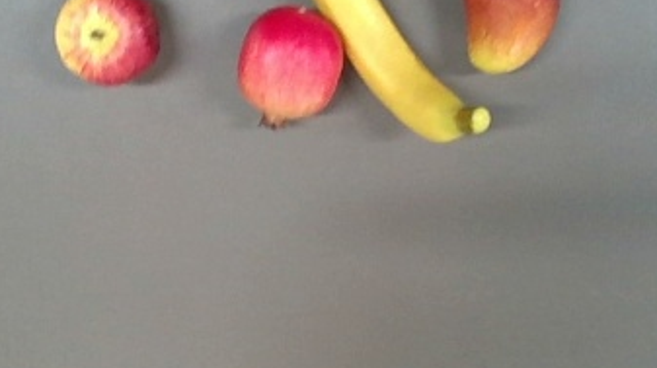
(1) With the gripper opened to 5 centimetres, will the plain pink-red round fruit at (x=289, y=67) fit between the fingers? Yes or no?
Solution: No.
